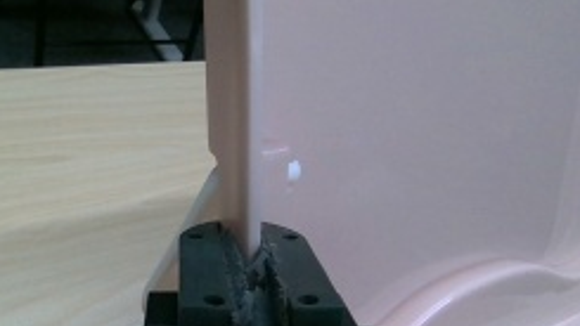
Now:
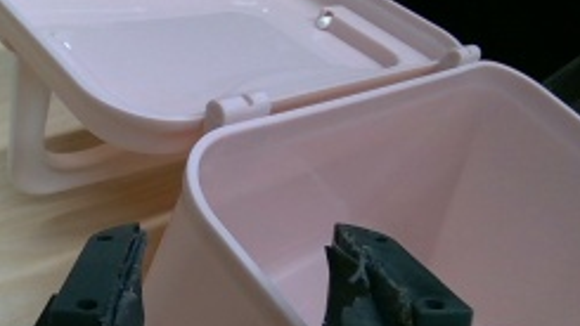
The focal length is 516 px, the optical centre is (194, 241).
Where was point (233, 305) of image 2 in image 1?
out of view
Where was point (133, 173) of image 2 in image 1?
out of view
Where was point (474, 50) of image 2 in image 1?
out of view
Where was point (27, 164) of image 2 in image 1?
out of view
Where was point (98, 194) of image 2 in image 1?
out of view
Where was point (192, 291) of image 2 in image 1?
out of view
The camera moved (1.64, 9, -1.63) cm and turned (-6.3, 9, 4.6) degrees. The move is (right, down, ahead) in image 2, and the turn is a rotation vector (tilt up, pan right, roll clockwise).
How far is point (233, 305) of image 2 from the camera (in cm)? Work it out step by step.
Match in image 1: out of view, so can't triangulate
Depth ≈ 13.1 cm
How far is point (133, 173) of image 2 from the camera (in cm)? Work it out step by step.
Match in image 1: out of view, so can't triangulate
Depth ≈ 30.0 cm
